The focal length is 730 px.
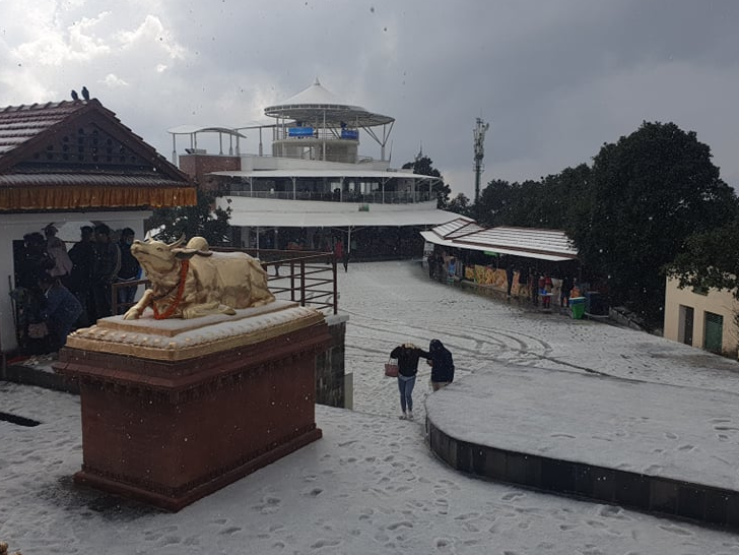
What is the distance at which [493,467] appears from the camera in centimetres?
713

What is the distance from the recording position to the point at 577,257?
26.6 metres

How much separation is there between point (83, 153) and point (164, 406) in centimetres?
594

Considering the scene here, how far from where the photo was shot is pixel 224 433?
22.2 ft

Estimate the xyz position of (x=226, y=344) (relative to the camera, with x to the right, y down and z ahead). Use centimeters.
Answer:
(-131, 61, 667)

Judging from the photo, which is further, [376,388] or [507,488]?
[376,388]

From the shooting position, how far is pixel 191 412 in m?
6.33

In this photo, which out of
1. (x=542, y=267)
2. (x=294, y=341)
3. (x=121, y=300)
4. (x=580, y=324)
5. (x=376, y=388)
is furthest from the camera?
(x=542, y=267)

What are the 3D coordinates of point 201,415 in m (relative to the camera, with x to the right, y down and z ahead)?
(-1.49, 1.22, 6.46)

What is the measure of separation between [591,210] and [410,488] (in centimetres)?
2131

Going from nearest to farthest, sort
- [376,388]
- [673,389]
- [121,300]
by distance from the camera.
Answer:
[673,389], [121,300], [376,388]

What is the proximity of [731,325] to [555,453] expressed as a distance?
13674 millimetres

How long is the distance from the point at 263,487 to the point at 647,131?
76.6 ft

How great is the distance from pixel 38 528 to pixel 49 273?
17.7ft

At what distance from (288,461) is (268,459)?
0.73 feet

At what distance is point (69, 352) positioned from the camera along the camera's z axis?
6675 millimetres

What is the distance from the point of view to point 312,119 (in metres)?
55.3

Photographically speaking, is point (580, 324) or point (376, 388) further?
point (580, 324)

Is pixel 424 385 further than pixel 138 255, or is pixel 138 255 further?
pixel 424 385

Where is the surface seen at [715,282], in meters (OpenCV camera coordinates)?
(8.20, 0.11, 17.65)

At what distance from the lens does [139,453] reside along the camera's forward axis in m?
6.43

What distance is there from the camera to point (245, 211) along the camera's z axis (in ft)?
147

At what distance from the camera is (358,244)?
4522 cm
